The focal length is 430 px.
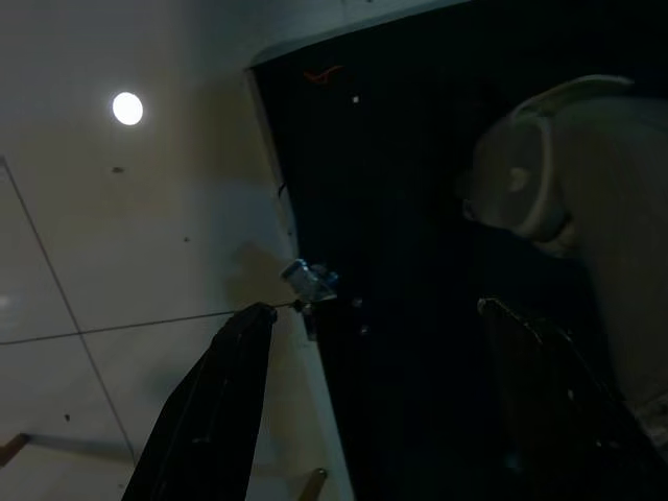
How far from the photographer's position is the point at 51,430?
2.880 ft

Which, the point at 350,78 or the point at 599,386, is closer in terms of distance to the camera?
the point at 599,386

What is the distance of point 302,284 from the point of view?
58.9cm

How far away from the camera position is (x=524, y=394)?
8.9cm

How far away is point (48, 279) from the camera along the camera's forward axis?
2.568 feet

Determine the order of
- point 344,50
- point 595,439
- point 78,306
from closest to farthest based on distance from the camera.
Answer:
point 595,439, point 344,50, point 78,306

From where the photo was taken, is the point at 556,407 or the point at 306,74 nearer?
the point at 556,407

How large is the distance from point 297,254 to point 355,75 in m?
0.251

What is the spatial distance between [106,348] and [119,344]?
28 millimetres

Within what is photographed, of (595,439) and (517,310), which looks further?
(517,310)

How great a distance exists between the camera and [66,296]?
79.1cm

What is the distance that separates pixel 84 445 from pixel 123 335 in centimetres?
28.4

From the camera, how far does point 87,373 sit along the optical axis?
2.736 feet

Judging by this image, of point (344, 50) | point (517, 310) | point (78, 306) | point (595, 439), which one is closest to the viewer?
point (595, 439)

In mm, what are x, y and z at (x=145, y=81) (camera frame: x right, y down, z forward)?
(-291, -253, 623)

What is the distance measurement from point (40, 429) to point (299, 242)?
73.9 centimetres

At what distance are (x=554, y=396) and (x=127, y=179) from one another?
0.738 metres

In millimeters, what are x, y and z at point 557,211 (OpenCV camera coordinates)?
(115, -22, 225)

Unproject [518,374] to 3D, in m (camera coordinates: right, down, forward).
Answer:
(0.038, 0.026, 0.092)

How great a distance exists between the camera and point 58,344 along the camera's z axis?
0.821 m

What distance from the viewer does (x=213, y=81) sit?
1.976 feet

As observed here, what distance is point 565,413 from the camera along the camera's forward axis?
2.98 inches

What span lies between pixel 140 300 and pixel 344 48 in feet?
1.852
